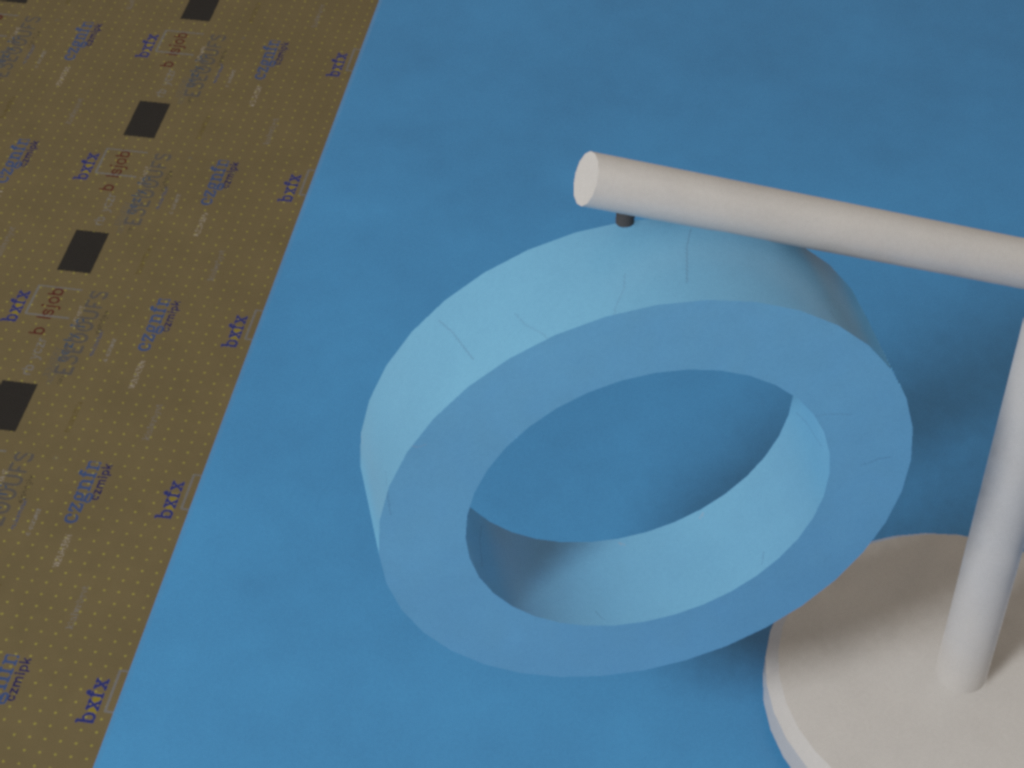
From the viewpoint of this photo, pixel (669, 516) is 566 millimeters away.
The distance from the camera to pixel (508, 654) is 425 millimeters.
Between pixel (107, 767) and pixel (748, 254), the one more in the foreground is pixel (748, 254).
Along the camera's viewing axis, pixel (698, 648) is 438 millimeters out.
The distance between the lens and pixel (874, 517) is 418 millimeters.
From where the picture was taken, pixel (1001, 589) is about 476 millimeters away.
